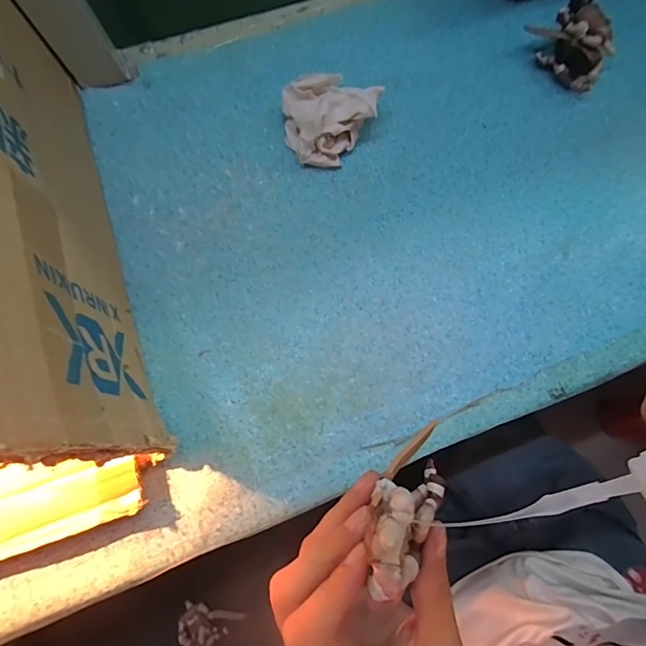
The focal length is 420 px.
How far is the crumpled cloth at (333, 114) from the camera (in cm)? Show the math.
Edges: (281, 91), (383, 91)
Actual size: about 8.7 cm
Size in pixels = 383 - 281 = 102 px
Depth = focal length * actual size / size in pixels = 420 * 8.7 / 102 = 35.8 cm
